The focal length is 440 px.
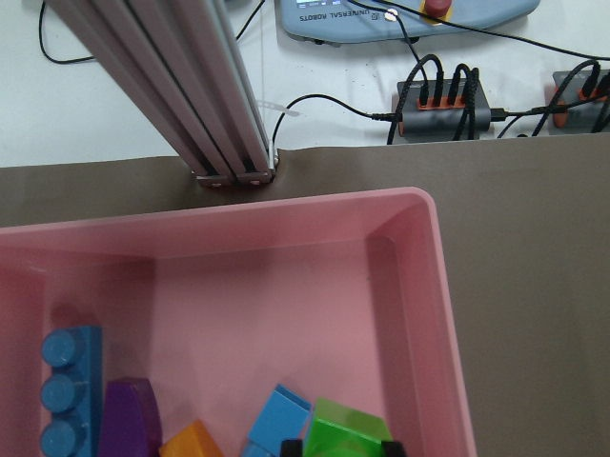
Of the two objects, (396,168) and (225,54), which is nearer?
(225,54)

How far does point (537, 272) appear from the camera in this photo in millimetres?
361

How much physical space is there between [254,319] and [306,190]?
0.387ft

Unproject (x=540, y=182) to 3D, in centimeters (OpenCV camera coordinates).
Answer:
(20.1, -3.8, 37.7)

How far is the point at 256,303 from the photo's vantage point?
0.365m

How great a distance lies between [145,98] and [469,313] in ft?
0.935

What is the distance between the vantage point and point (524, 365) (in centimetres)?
34.6

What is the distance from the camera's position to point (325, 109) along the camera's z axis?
20.41 inches

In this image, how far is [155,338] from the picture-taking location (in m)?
0.363

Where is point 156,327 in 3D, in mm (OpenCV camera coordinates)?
(-124, 83, 365)

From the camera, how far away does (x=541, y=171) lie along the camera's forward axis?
38.0cm

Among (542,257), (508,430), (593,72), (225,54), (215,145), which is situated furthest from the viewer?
(593,72)

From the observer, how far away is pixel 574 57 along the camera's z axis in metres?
0.521

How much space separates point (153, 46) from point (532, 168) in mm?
321

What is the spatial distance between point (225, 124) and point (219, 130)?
0.034 ft

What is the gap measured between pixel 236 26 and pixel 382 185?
0.315 metres

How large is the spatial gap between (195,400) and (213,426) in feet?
0.080

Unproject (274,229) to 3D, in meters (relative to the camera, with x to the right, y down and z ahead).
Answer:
(-0.024, 0.002, 0.327)

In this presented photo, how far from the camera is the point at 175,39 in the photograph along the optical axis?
198 mm

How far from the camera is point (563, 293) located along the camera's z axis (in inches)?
14.03

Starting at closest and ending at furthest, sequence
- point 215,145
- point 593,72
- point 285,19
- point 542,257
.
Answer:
point 215,145
point 542,257
point 593,72
point 285,19

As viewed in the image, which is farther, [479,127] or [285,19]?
[285,19]
